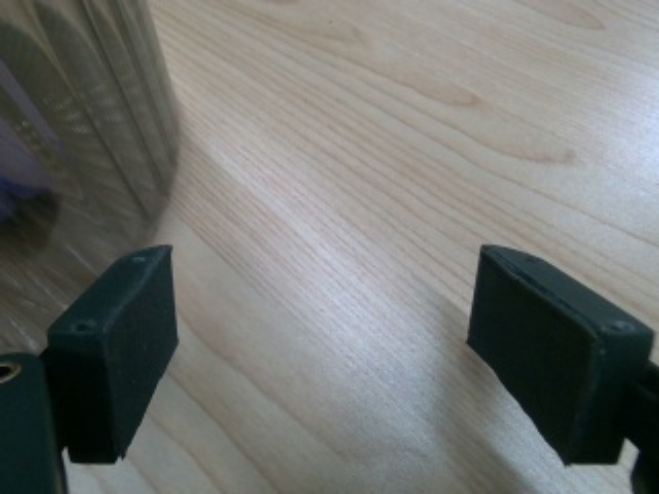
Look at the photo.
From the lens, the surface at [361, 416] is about 106 mm away.
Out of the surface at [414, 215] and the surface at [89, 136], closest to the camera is the surface at [89, 136].
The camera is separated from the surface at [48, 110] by 80 mm.
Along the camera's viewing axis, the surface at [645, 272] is 123 mm out.
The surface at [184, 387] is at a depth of 109 mm.
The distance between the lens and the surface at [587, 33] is 163 mm.
